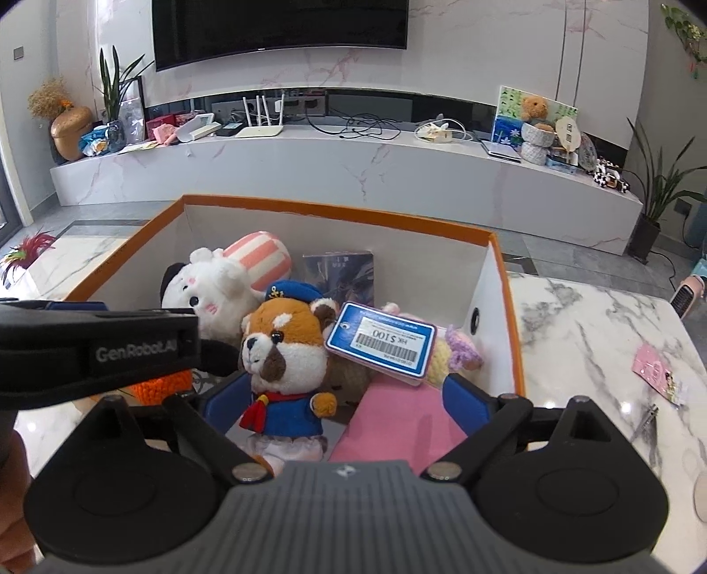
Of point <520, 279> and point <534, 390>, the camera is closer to point <534, 390>.
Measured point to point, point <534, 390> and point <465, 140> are 131 centimeters apart.
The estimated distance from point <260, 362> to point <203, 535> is 14 centimeters.
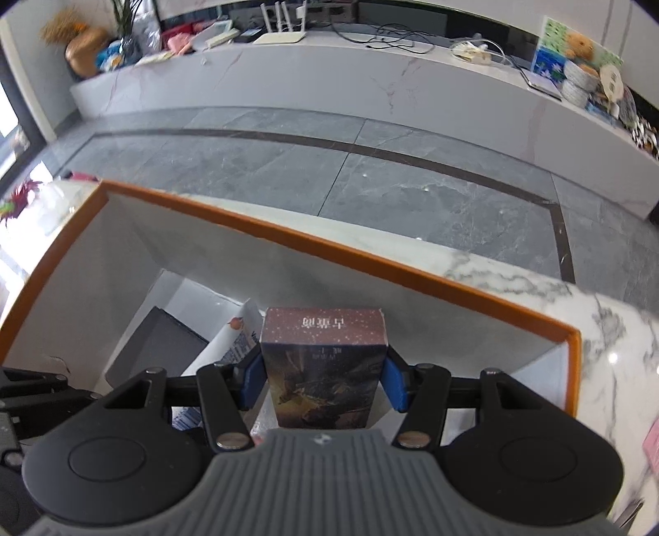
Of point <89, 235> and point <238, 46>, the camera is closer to point <89, 235>.
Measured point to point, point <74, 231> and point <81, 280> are 4 centimeters apart.
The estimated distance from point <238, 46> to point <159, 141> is 54 centimeters.
